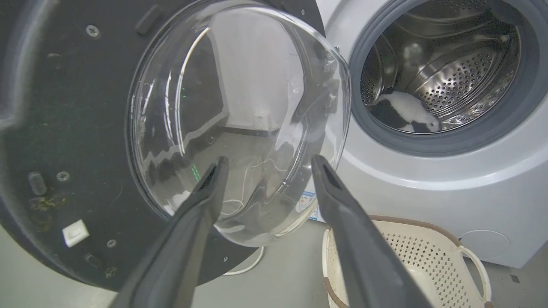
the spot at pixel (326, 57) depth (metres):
0.26
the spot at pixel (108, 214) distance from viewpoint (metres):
0.18
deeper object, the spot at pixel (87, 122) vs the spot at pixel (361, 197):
spot at pixel (361, 197)
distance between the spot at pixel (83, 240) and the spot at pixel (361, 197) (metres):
0.57
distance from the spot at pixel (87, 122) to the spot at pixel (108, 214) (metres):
0.08
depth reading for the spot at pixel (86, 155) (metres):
0.16
